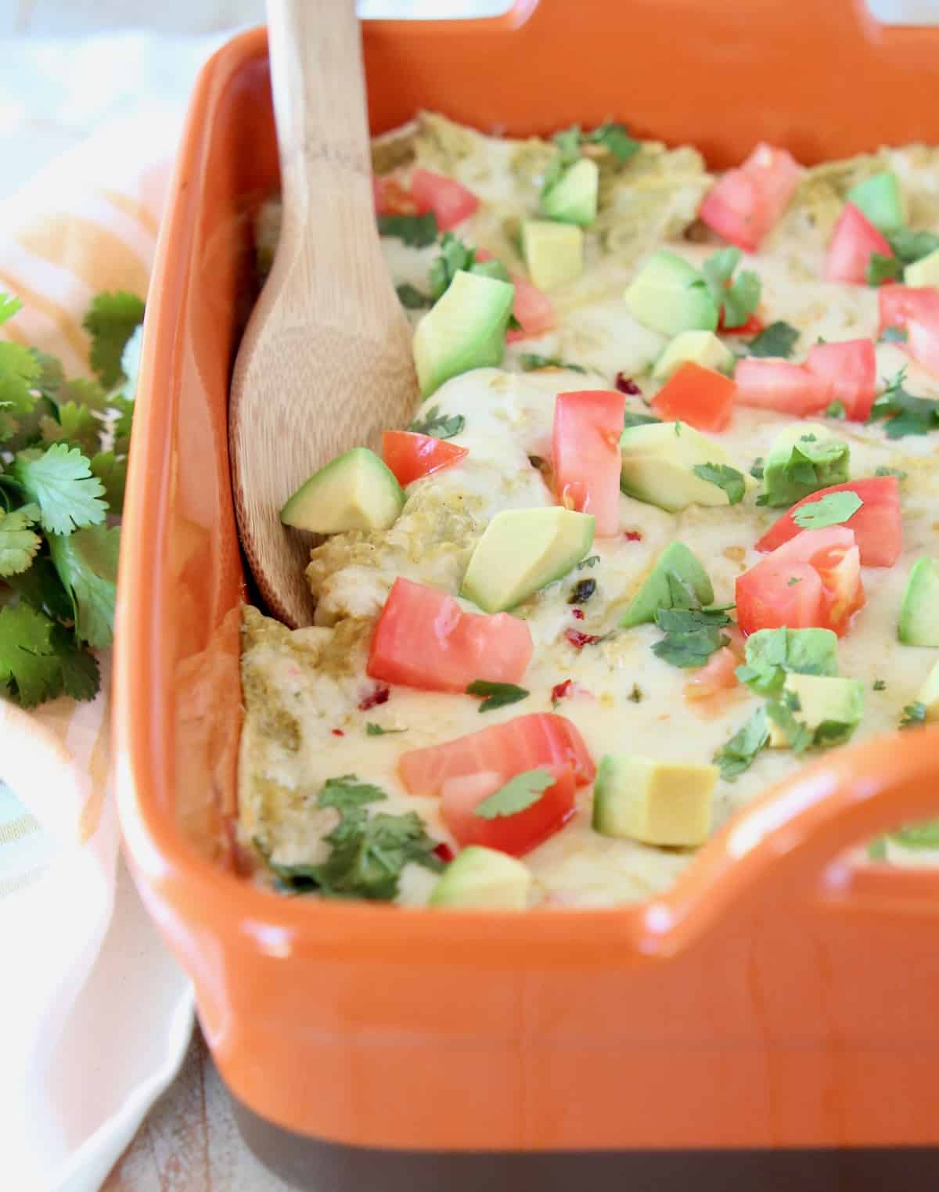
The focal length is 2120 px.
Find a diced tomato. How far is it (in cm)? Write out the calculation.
Location: (501, 752)
Edges: (401, 769), (581, 740)
Apparent size = √((581 − 401)² + (769 − 740)²) = 182 px
True size ≈ 3.2 cm
Depth = focal length × true size / apparent size = 2120 × 3.2 / 182 = 37.3 cm
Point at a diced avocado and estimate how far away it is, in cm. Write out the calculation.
Location: (524, 554)
Edges: (462, 595), (589, 514)
Apparent size = √((589 − 462)² + (595 − 514)²) = 151 px
True size ≈ 2.8 cm
Depth = focal length × true size / apparent size = 2120 × 2.8 / 151 = 39.3 cm
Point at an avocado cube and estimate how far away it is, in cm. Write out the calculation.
Location: (671, 466)
Edges: (620, 451), (754, 487)
Apparent size = √((754 − 620)² + (487 − 451)²) = 139 px
True size ≈ 2.8 cm
Depth = focal length × true size / apparent size = 2120 × 2.8 / 139 = 42.7 cm
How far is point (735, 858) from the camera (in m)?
0.305
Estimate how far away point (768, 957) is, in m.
0.314
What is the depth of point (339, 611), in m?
0.395
